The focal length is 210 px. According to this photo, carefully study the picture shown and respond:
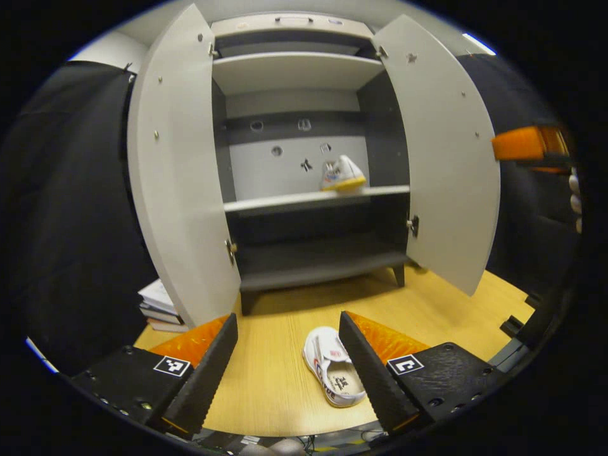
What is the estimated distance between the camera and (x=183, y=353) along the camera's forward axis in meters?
0.077

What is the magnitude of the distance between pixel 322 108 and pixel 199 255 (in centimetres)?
64.1

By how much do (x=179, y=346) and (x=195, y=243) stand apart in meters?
0.196

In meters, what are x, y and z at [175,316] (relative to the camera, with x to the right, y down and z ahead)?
(-0.333, 0.264, 0.403)

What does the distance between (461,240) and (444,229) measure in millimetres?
54

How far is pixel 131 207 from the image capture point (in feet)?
2.076

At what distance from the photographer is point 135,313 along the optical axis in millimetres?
539

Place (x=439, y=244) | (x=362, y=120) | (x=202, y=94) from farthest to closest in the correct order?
(x=362, y=120)
(x=439, y=244)
(x=202, y=94)

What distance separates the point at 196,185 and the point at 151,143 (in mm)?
128

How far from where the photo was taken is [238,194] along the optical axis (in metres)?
0.603

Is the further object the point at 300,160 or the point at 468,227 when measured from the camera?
the point at 300,160

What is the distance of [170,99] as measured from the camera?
0.168 m

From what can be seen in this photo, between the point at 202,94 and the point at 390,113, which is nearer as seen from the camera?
the point at 202,94

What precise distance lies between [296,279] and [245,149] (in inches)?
18.14

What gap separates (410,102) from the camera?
0.348 m

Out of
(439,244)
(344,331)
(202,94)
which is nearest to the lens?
(344,331)

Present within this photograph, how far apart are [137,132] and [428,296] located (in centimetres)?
68.2

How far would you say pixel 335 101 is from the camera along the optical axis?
0.584 meters

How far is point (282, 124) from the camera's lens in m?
0.574

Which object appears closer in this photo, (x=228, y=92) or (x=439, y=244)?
(x=439, y=244)

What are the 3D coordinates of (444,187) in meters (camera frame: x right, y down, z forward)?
(0.290, -0.094, 0.339)

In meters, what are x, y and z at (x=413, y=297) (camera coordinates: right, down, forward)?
(0.302, 0.213, 0.469)

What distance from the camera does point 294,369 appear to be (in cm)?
31.5
